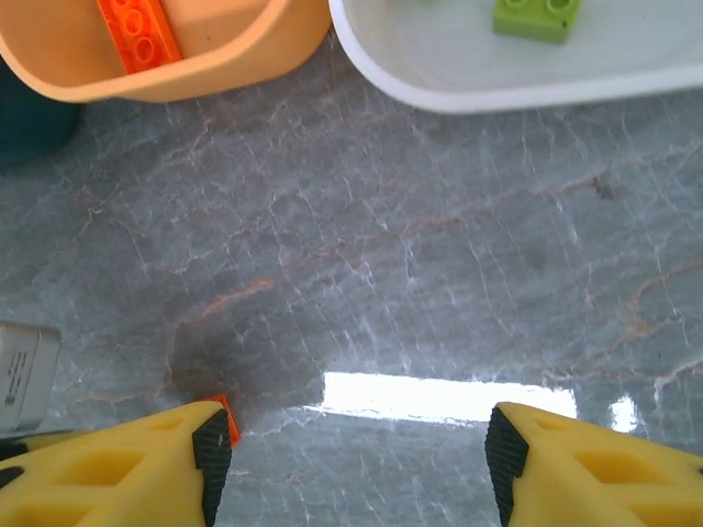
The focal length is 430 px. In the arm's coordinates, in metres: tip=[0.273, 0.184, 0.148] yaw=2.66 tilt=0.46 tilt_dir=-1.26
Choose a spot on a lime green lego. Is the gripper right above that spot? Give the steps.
Lime green lego: at (533, 19)
Where the gripper would land: (444, 295)
Gap right in the picture ~ 0.036 m
Gap up in the picture ~ 0.119 m
Picture right, in the arm's axes = (cos(yaw), sin(yaw)) = (cos(2.66), sin(2.66)) = (-0.886, 0.463)
Picture up, in the arm's axes = (-sin(yaw), cos(yaw)) = (-0.463, -0.886)
Move = gap right * picture right + gap up * picture up = 0.036 * (-0.886, 0.463) + 0.119 * (-0.463, -0.886) = (-0.087, -0.089) m
Goal = tip + move = (0.273, 0.184) + (-0.087, -0.089) = (0.186, 0.095) m
Distance to move = sqrt((-0.087)**2 + (-0.089)**2) = 0.124 m
Lined up (within 0.02 m)? 0.124 >= 0.02, so no
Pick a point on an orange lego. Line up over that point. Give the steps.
Orange lego: at (137, 24)
Where the gripper would land: (444, 295)
Gap right in the picture ~ -0.166 m
Gap up in the picture ~ 0.146 m
Picture right, in the arm's axes = (cos(yaw), sin(yaw)) = (cos(2.66), sin(2.66)) = (-0.886, 0.463)
Picture up, in the arm's axes = (-sin(yaw), cos(yaw)) = (-0.463, -0.886)
Move = gap right * picture right + gap up * picture up = -0.166 * (-0.886, 0.463) + 0.146 * (-0.463, -0.886) = (0.079, -0.206) m
Goal = tip + move = (0.273, 0.184) + (0.079, -0.206) = (0.352, -0.022) m
Distance to move = sqrt(0.079**2 + (-0.206)**2) = 0.221 m
Already lined up (within 0.02 m)? 0.221 >= 0.02, so no
